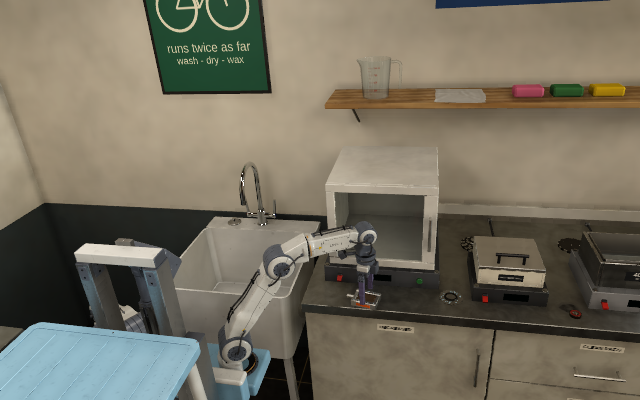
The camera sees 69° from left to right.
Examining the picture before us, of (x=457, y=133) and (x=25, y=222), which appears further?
(x=25, y=222)

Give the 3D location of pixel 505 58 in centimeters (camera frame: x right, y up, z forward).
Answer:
(71.6, 54.6, 178.7)

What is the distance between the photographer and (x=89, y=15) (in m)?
2.057

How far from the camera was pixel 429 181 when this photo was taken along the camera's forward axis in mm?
1558

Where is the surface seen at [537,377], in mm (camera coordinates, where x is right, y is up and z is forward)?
(761, -621, 1618)

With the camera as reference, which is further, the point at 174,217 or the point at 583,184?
the point at 174,217

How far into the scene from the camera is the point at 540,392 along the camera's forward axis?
164.5 cm

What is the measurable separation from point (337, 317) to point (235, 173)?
939 millimetres

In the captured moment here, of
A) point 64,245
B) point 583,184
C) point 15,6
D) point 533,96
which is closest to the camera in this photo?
point 533,96

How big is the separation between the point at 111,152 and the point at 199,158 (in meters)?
0.484

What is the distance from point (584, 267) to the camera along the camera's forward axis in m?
1.622

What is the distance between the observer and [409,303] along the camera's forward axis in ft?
5.296

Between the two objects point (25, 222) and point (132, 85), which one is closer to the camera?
point (132, 85)

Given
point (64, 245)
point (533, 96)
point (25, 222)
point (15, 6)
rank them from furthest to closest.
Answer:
1. point (64, 245)
2. point (25, 222)
3. point (15, 6)
4. point (533, 96)

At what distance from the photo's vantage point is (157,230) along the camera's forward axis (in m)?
2.525

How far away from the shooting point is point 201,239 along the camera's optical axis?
2230mm

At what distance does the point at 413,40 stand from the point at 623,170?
1.007 m

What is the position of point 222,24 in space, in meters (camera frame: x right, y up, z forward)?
(-0.410, 0.738, 1.945)

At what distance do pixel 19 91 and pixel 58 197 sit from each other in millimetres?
591

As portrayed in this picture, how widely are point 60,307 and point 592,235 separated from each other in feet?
9.166

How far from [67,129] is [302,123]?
4.065ft

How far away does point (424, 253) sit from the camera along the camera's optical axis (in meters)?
1.631

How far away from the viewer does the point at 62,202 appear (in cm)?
258.4
